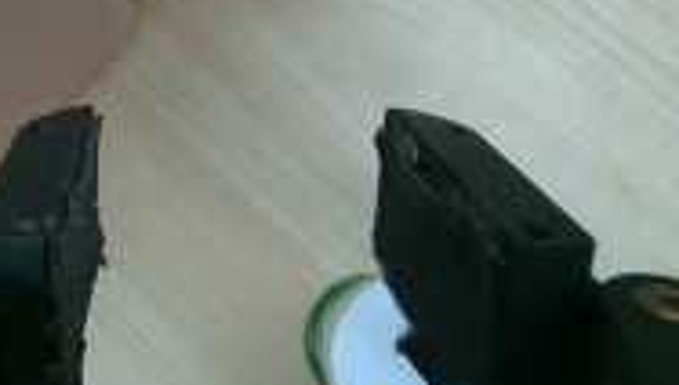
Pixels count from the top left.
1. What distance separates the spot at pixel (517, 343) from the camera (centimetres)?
Maybe 8.0 cm.
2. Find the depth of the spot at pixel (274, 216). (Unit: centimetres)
Looks like 24.6 cm.
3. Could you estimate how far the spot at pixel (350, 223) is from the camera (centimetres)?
Approximately 25.0 cm.
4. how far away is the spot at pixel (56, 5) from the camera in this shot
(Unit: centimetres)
Approximately 16.4 cm.
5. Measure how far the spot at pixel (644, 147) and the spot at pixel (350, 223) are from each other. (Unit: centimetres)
My estimate is 9.4 cm.
